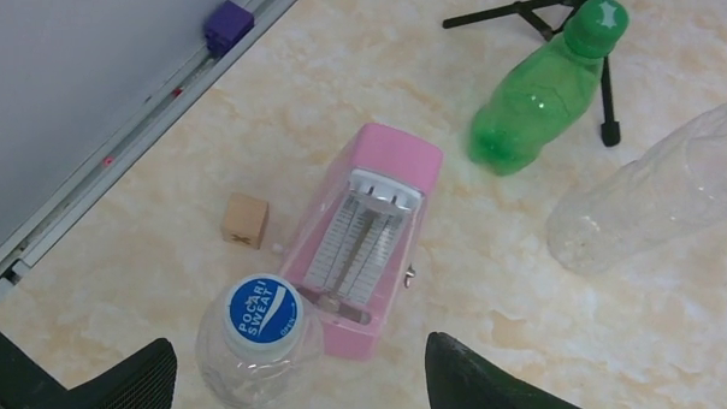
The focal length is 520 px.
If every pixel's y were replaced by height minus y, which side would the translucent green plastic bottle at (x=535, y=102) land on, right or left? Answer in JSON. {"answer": "right"}
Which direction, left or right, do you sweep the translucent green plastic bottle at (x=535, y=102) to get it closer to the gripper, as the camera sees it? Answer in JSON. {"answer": "left"}
